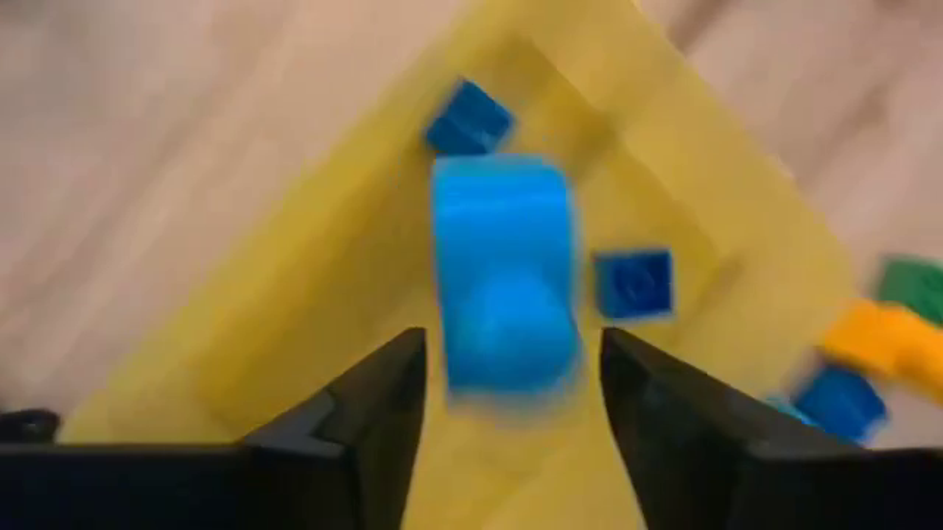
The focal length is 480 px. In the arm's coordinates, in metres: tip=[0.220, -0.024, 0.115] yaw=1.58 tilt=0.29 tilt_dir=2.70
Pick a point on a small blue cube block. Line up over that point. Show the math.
Small blue cube block: pixel (469, 130)
Spot straight below the gripper: (519, 352)
Offset right in the image ≈ 0.001 m
Offset up in the image ≈ 0.070 m
Image right, in the arm's axes = (cos(yaw), sin(yaw)) = (cos(1.58), sin(1.58)) = (-0.009, 1.000)
Image up, in the arm's axes = (-sin(yaw), cos(yaw)) = (-1.000, -0.009)
Move = offset right × image right + offset up × image up = 0.001 × (-0.009, 1.000) + 0.070 × (-1.000, -0.009) = (-0.070, 0.000) m
Goal = tip + move = (0.220, -0.024) + (-0.070, 0.000) = (0.150, -0.024) m
Distance to move = √((-0.070)² + 0.000²) = 0.070 m
Lined up before moving (within 0.02 m)? 0.070 ≥ 0.02, so no
